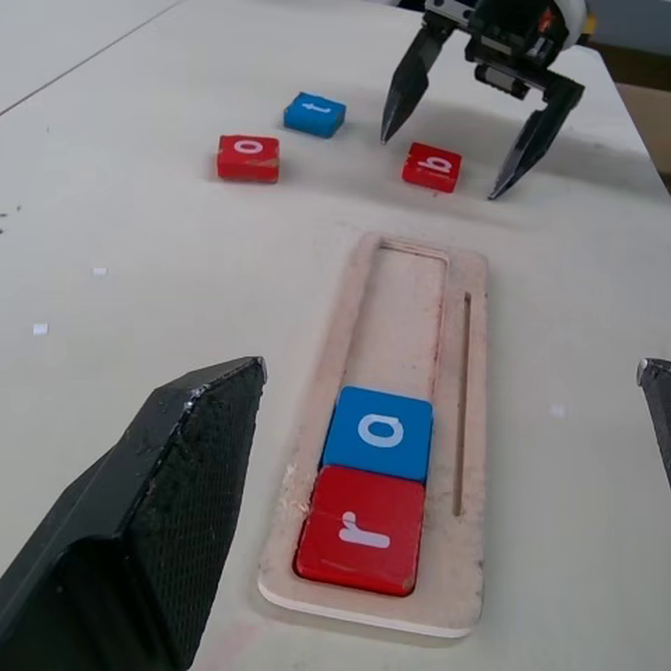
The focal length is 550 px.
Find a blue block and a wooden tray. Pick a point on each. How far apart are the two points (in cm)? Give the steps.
Blue block: pixel (379, 434), depth ≈ 18.0 cm
Wooden tray: pixel (407, 332), depth ≈ 22.1 cm
Offset across the image ≈ 3.5 cm
Depth offset = 22.1 - 18.0 = 4.1 cm
Distance = sqrt(offset across the image^2 + depth offset^2) = sqrt(3.5^2 + 4.1^2) = 5.4 cm
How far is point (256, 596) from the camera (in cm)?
14.3
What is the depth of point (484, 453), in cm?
18.6
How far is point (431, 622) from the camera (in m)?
0.145
